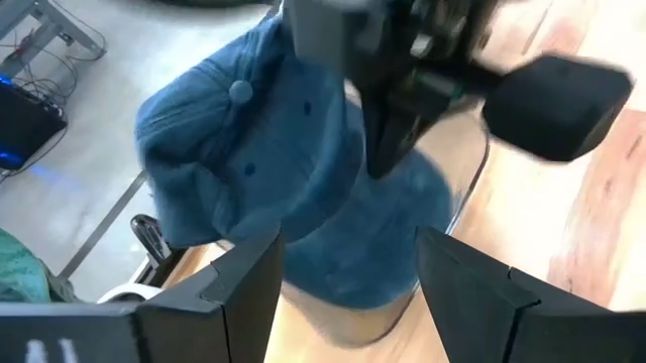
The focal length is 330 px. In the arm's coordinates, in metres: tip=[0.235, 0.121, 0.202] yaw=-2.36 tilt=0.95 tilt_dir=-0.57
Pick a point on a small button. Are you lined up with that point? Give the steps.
Small button: at (240, 90)
Going straight down, the gripper lands at: (410, 332)
Gap right in the image ~ -0.085 m
Gap up in the image ~ 0.139 m
Image right, in the arm's axes = (cos(yaw), sin(yaw)) = (cos(-2.36), sin(-2.36)) = (-0.710, -0.704)
Image up, in the arm's axes = (-sin(yaw), cos(yaw)) = (0.704, -0.710)
Move = gap right * image right + gap up * image up = -0.085 * (-0.710, -0.704) + 0.139 * (0.704, -0.710) = (0.158, -0.039) m
Goal = tip + move = (0.235, 0.121) + (0.158, -0.039) = (0.393, 0.082) m
Distance to move = sqrt(0.158**2 + (-0.039)**2) = 0.163 m
Lined up (within 0.02 m)? 0.163 >= 0.02, so no
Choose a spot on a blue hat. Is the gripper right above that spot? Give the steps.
Blue hat: at (249, 130)
Going straight down, the gripper lands at: (410, 332)
Gap right in the image ~ -0.090 m
Gap up in the image ~ 0.126 m
Image right, in the arm's axes = (cos(yaw), sin(yaw)) = (cos(-2.36), sin(-2.36)) = (-0.710, -0.704)
Image up, in the arm's axes = (-sin(yaw), cos(yaw)) = (0.704, -0.710)
Move = gap right * image right + gap up * image up = -0.090 * (-0.710, -0.704) + 0.126 * (0.704, -0.710) = (0.153, -0.026) m
Goal = tip + move = (0.235, 0.121) + (0.153, -0.026) = (0.388, 0.095) m
Distance to move = sqrt(0.153**2 + (-0.026)**2) = 0.155 m
Lined up (within 0.02 m)? 0.155 >= 0.02, so no
